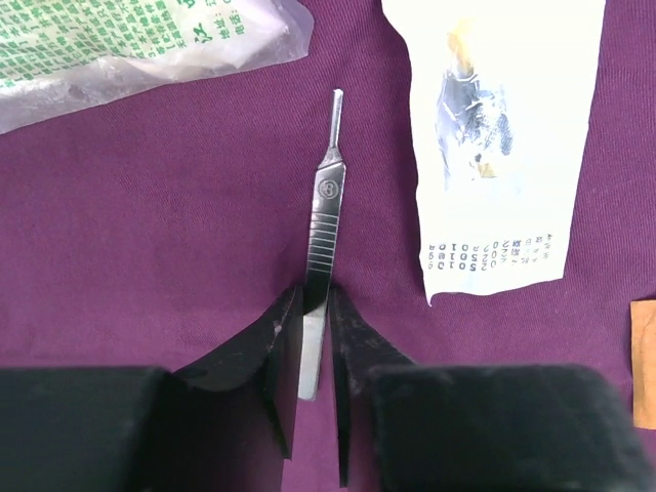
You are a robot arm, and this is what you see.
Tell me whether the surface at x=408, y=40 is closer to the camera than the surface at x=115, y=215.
Yes.
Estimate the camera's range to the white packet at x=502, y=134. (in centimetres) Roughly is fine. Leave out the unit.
11
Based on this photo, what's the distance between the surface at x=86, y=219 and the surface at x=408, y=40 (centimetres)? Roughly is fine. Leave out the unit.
12
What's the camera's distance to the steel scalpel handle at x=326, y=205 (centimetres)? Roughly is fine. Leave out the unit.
13
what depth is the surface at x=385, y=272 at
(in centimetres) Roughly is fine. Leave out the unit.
14
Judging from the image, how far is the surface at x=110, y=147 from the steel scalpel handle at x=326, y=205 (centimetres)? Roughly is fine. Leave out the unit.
7
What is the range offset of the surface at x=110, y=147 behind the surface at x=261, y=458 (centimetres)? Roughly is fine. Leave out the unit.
6
